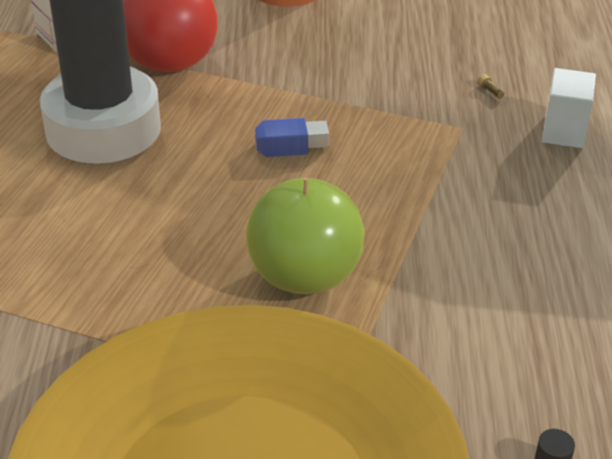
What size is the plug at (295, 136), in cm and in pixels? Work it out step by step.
True size ≈ 4.8 cm
Edges: (256, 139), (328, 134)
Size in the image = sqrt((328 - 256)^2 + (139 - 134)^2) = 72 px
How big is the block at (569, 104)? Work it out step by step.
True size ≈ 5.0 cm
Edges: (563, 145), (575, 71)
Size in the image = sqrt((575 - 563)^2 + (145 - 71)^2) = 75 px
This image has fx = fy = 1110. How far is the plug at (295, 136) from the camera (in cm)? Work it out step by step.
Depth = focal length * true size / size in the image = 1110 * 4.8 / 72 = 74.0 cm
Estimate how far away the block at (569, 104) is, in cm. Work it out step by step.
Depth = focal length * true size / size in the image = 1110 * 5.0 / 75 = 74.0 cm
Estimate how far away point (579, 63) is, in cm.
84.0
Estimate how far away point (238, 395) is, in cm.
58.0
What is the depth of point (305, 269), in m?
0.607
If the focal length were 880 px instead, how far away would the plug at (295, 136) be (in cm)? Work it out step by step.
Depth = focal length * true size / size in the image = 880 * 4.8 / 72 = 58.7 cm
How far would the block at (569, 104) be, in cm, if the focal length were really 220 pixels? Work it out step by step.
Depth = focal length * true size / size in the image = 220 * 5.0 / 75 = 14.7 cm
